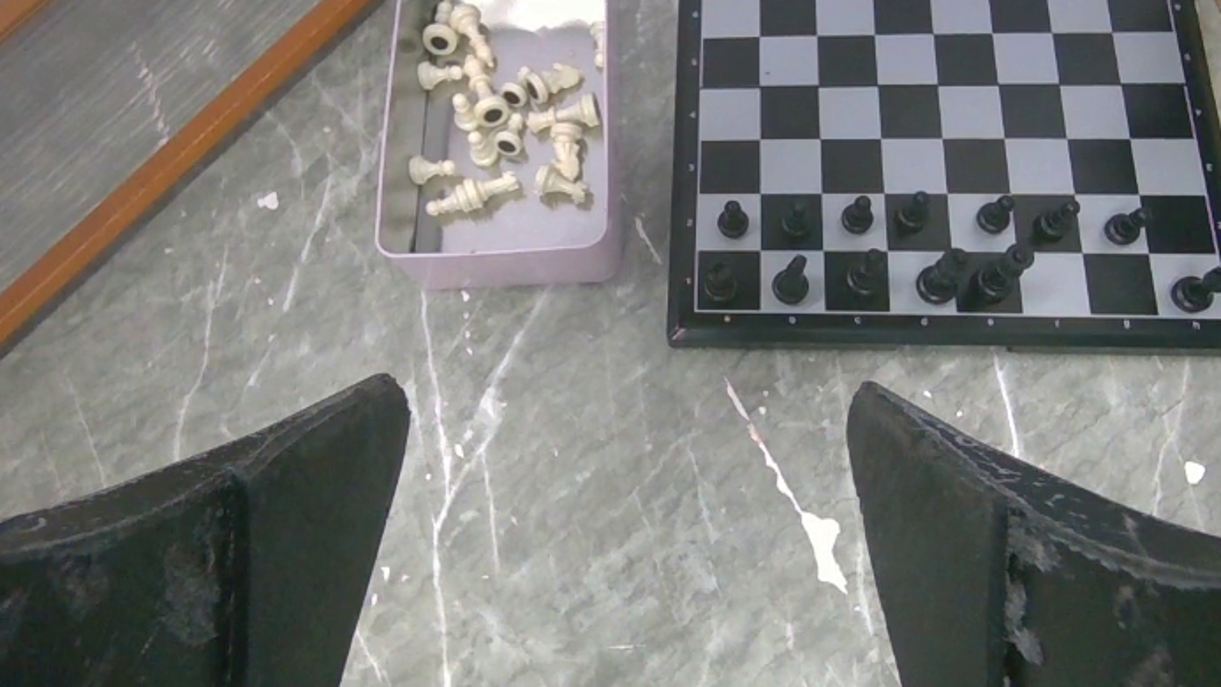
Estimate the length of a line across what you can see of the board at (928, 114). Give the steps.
Actual size ≈ 27.9 cm
Endpoints: (675, 114), (1214, 114)
Size in pixels = 1214 - 675 = 539 px
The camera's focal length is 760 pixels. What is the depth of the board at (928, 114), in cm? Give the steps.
Distance from the camera = focal length * actual size / size in pixels = 760 * 27.9 / 539 = 39.3 cm
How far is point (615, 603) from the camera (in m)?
0.358
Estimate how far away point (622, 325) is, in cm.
39.8
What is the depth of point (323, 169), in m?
0.441
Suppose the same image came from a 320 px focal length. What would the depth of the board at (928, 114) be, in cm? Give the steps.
Distance from the camera = focal length * actual size / size in pixels = 320 * 27.9 / 539 = 16.6 cm
